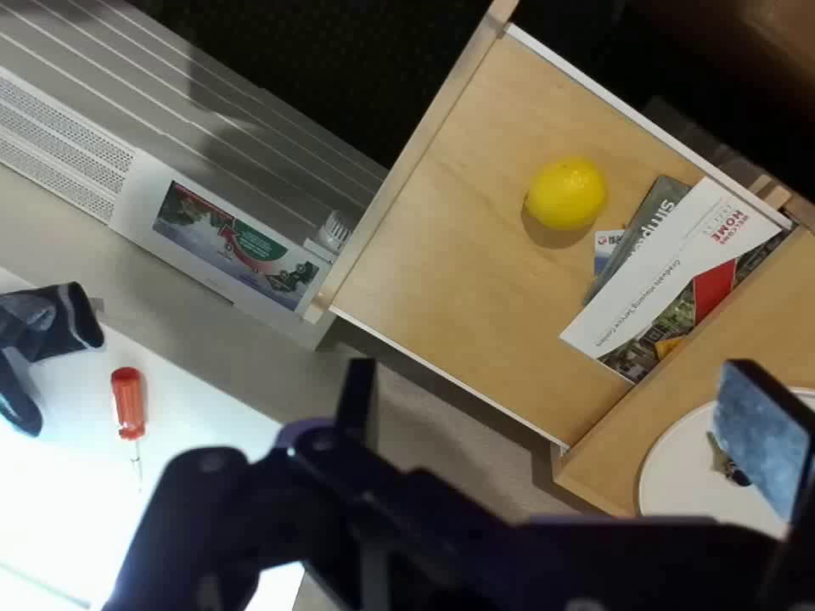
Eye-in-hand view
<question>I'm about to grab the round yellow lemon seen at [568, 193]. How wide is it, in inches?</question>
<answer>About 3 inches.</answer>
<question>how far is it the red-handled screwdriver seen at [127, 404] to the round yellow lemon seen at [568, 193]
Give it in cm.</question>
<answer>Estimated: 50 centimeters.</answer>
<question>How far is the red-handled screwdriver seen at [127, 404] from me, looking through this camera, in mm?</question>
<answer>657 millimeters or so.</answer>
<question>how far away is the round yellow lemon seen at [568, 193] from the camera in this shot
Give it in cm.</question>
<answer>Depth: 57 centimeters.</answer>
